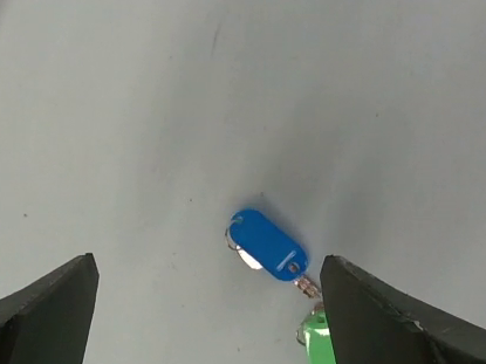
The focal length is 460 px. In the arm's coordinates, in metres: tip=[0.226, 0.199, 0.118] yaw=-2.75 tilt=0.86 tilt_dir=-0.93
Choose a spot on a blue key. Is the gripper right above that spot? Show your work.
Blue key: at (252, 233)
Where the gripper would land: (265, 231)
Offset right in the image ~ -0.007 m
Offset up in the image ~ -0.001 m
Image right, in the arm's axes = (cos(yaw), sin(yaw)) = (cos(-2.75), sin(-2.75)) = (-0.924, -0.382)
Image up, in the arm's axes = (-sin(yaw), cos(yaw)) = (0.382, -0.924)
Move = offset right * image right + offset up * image up = -0.007 * (-0.924, -0.382) + (-0.001) * (0.382, -0.924) = (0.006, 0.004) m
Goal = tip + move = (0.226, 0.199) + (0.006, 0.004) = (0.232, 0.203) m
Distance to move = sqrt(0.006**2 + 0.004**2) = 0.007 m
Lined up (within 0.02 m)? 0.007 < 0.02, so yes
